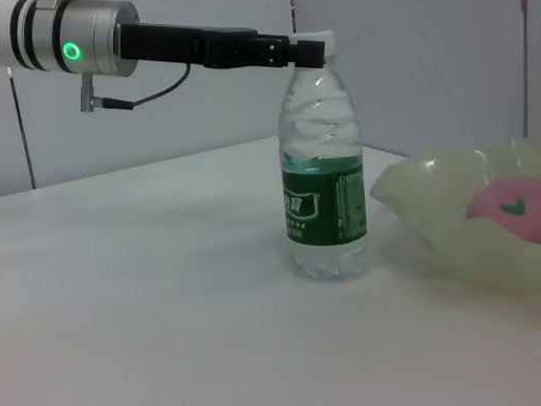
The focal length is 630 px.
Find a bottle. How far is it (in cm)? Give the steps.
Position in the image: (321, 146)
Edge pixels: (310, 33), (333, 280)
Size in pixels = sqrt((333 - 310)^2 + (280 - 33)^2) = 248 px
Actual size: about 17.5 cm
Depth = focal length * actual size / size in pixels = 630 * 17.5 / 248 = 44.5 cm
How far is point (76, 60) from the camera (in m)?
0.46
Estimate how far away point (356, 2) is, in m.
0.77
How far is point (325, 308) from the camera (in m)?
0.42
